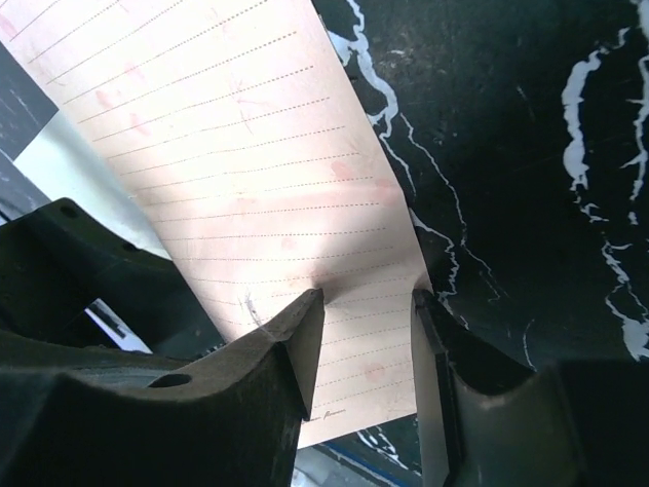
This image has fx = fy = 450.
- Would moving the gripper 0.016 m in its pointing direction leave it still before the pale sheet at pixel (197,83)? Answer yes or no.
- Yes
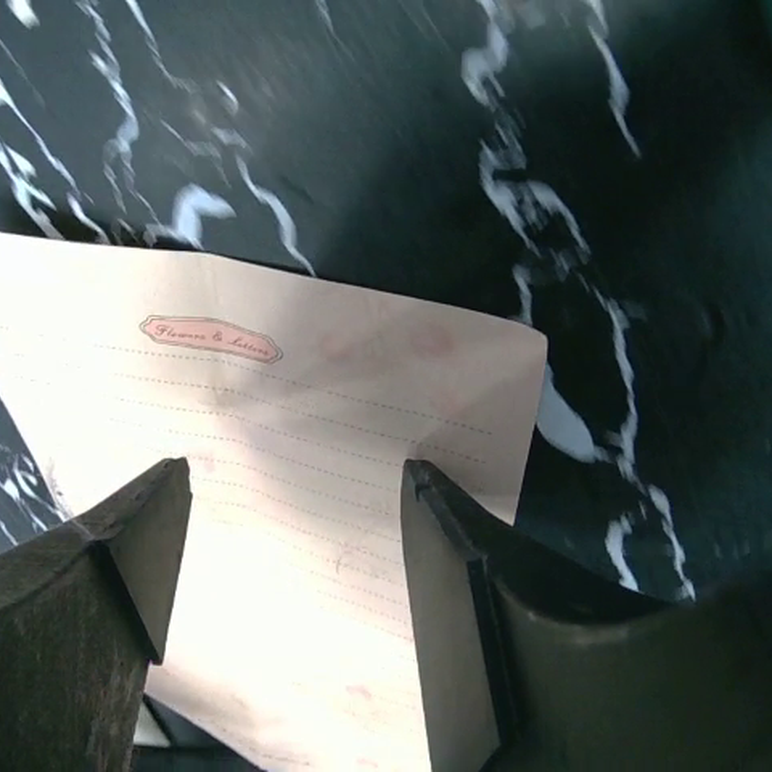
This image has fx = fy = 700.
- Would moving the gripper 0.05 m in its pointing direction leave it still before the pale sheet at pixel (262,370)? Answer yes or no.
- No
